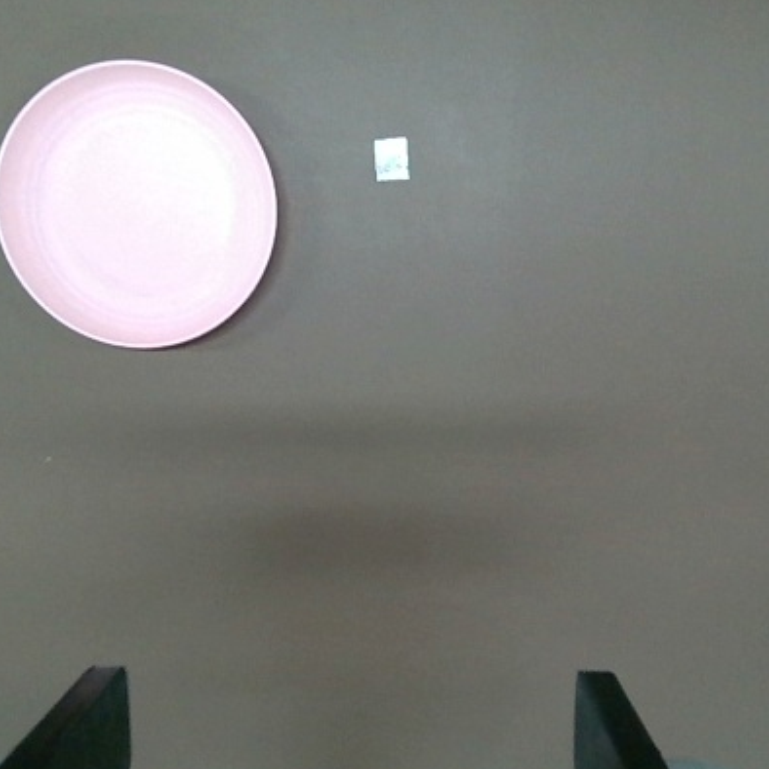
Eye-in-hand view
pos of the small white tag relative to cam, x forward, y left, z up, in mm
(552, 9, 184)
